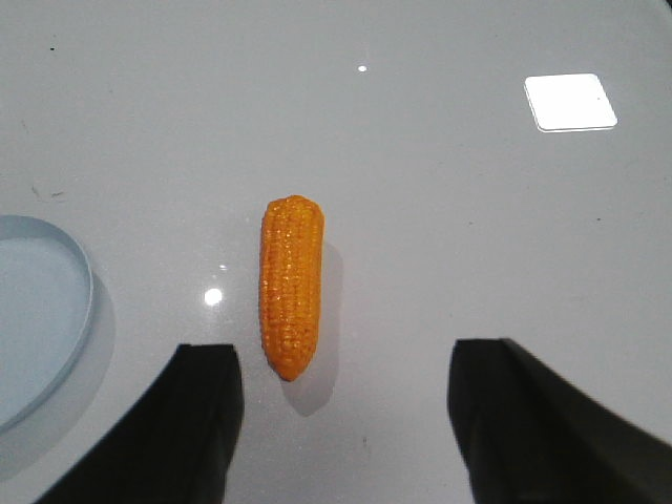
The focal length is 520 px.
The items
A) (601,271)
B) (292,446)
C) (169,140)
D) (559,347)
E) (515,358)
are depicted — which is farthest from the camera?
(169,140)

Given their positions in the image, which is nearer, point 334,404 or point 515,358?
point 515,358

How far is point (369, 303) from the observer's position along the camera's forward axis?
37.5 cm

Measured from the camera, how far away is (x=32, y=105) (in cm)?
51.2

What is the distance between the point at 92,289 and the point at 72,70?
0.29 metres

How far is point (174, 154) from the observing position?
18.40 inches

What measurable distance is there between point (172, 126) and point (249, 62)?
0.11 m

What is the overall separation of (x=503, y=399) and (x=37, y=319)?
378 millimetres

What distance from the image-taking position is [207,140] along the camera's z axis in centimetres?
47.6

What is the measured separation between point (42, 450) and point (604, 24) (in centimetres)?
62.6

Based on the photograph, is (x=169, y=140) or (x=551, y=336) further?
(x=169, y=140)

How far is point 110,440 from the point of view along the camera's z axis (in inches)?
3.22

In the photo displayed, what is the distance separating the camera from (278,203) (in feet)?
1.25

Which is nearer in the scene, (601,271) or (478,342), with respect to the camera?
(478,342)

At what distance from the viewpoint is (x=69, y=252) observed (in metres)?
0.41

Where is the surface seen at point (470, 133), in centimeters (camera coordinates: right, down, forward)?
(12.4, -9.5, 46.6)

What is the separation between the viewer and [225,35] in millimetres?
565

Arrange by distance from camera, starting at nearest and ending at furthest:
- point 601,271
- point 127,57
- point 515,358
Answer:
point 515,358
point 601,271
point 127,57

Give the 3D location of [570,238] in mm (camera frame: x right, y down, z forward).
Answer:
(182, -1, 398)

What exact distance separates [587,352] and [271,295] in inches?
8.42

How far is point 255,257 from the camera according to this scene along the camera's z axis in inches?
15.84

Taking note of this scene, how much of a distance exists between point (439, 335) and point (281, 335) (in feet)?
0.36

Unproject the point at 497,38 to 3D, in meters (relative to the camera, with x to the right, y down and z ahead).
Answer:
(0.171, -0.209, 0.541)
